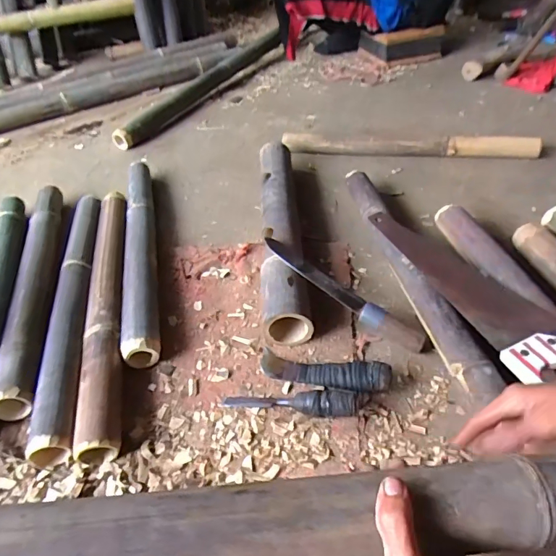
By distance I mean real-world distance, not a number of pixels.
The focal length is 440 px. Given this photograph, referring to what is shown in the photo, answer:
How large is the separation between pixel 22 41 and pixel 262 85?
3.384 ft

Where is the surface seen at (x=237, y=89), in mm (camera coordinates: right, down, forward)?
(-137, -642, 1504)

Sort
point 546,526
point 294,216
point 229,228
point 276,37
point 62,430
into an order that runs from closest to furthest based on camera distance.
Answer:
point 546,526, point 62,430, point 294,216, point 229,228, point 276,37

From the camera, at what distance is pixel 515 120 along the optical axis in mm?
1136

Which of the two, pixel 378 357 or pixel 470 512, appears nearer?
pixel 470 512

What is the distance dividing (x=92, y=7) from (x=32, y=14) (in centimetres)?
22.9

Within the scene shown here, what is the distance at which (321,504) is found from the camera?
283 mm

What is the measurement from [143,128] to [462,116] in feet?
2.935

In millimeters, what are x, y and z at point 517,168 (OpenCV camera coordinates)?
(543, -248, 1000)

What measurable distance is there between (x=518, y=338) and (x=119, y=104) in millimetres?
1433

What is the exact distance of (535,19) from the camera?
133.7cm

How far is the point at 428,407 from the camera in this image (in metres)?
0.627

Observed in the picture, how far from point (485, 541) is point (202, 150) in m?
1.147

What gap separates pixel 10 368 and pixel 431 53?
1.436 m

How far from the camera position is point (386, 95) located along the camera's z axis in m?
1.385

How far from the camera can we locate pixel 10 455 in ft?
1.985

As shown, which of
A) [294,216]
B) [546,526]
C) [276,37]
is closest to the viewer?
[546,526]

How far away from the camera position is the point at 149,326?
2.319 feet

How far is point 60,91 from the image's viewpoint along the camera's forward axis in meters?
1.507

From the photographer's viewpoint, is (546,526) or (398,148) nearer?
(546,526)

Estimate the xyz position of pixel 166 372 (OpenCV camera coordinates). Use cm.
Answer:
(-17.7, 15.0, 70.0)

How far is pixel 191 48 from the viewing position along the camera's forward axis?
1680 millimetres

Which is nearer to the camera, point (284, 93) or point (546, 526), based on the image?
point (546, 526)
